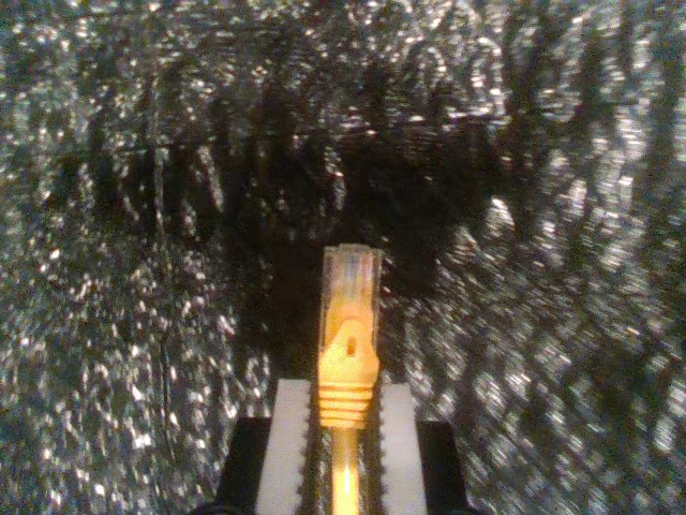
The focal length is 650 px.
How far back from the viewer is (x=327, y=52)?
12.3cm

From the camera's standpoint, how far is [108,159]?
125 mm

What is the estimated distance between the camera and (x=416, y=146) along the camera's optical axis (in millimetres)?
133

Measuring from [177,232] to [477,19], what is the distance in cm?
7.2

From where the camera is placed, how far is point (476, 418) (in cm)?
16.4

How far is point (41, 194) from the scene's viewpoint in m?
0.125

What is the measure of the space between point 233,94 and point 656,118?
3.43 inches

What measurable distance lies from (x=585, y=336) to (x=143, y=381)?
0.104m

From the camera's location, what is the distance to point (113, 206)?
128mm

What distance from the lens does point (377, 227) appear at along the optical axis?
13.9 cm

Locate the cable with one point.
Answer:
[346, 473]

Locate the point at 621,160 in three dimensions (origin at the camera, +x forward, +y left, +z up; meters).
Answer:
(0.140, -0.058, 0.020)

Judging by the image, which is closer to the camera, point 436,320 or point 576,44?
point 576,44

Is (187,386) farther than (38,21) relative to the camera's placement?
Yes

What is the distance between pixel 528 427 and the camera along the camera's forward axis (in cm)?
16.7

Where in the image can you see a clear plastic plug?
(353, 282)

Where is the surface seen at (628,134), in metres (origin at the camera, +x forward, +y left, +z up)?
(0.138, -0.058, 0.025)

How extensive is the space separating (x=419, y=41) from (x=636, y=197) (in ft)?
0.199

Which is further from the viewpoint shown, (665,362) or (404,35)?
(665,362)
